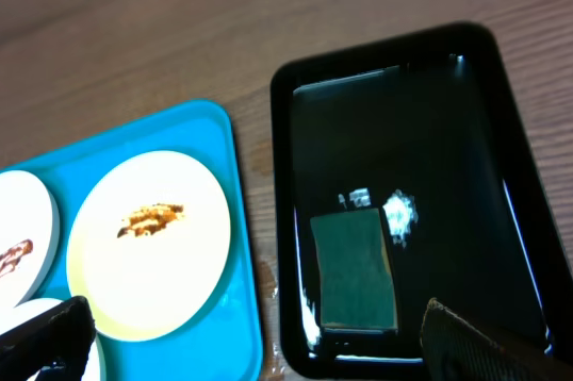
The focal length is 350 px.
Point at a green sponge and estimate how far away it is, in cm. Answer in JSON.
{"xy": [355, 269], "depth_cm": 28.1}
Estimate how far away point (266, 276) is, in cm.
31.2
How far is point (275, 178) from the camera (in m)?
0.308
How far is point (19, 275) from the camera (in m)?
0.400
